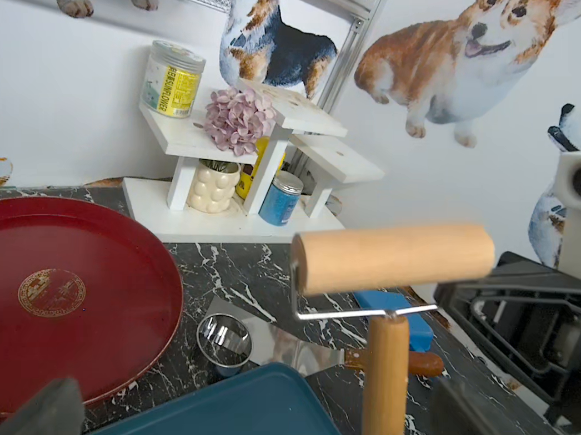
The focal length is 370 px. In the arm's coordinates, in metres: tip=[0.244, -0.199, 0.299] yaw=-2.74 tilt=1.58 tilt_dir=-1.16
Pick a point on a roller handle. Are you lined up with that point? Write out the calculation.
Roller handle: pixel (384, 400)
Where the gripper would land if lowered vertically: below the image
Error right in the image ≈ 0.099 m
Error up in the image ≈ 0.070 m
Image right, in the arm's axes = (cos(yaw), sin(yaw)) = (cos(-2.74), sin(-2.74)) = (-0.920, -0.391)
Image up, in the arm's axes = (-sin(yaw), cos(yaw)) = (0.391, -0.920)
Move = error right × image right + error up × image up = 0.099 × (-0.920, -0.391) + 0.070 × (0.391, -0.920) = (-0.064, -0.103) m
Target = tip + move = (0.244, -0.199) + (-0.064, -0.103) = (0.180, -0.302) m
Distance to move = √((-0.064)² + (-0.103)²) = 0.121 m
Lined up (within 0.02 m)? 0.121 ≥ 0.02, so no
